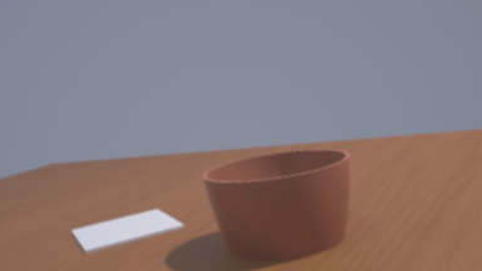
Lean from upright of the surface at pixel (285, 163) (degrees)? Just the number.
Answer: 5
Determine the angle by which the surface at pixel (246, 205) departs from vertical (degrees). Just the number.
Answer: 7
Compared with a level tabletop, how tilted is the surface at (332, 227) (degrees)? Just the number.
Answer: 78
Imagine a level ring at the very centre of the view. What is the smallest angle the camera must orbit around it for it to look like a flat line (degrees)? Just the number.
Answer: 6
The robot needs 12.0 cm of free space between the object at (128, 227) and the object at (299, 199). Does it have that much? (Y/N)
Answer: N
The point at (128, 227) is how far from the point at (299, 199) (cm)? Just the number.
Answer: 22.8
